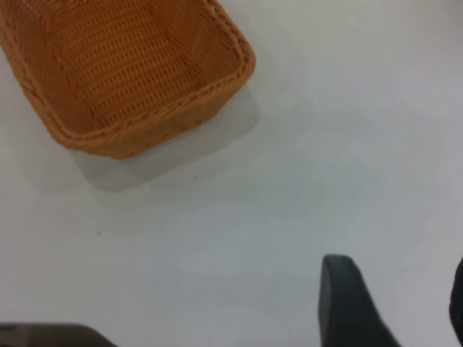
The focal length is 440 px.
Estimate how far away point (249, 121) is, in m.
0.479
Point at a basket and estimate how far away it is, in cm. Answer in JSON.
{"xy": [124, 65], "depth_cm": 50.5}
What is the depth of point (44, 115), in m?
0.388
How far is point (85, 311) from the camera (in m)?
0.396
